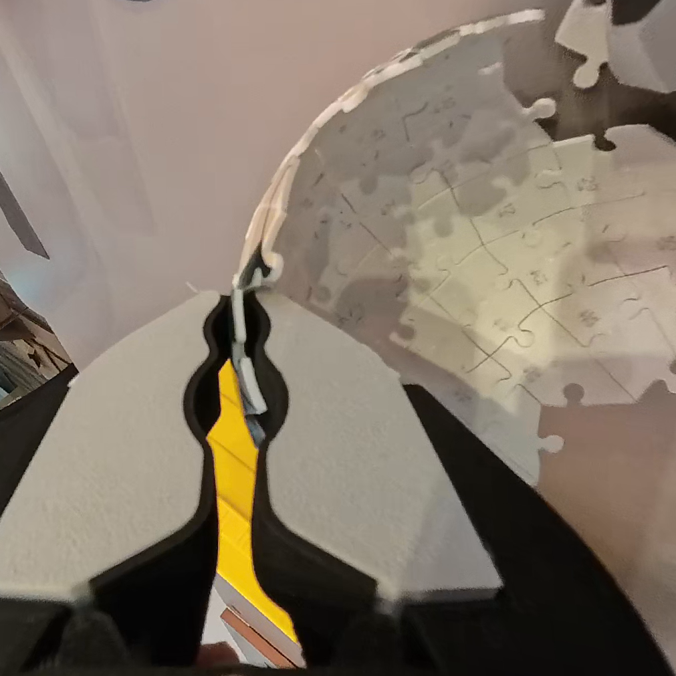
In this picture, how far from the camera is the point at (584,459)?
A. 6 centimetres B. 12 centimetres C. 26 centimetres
C.
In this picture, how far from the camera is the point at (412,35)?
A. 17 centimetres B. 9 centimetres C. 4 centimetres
A.
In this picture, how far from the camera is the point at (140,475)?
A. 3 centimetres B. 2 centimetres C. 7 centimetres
C.
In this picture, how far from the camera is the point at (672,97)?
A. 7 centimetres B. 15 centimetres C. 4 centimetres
B.
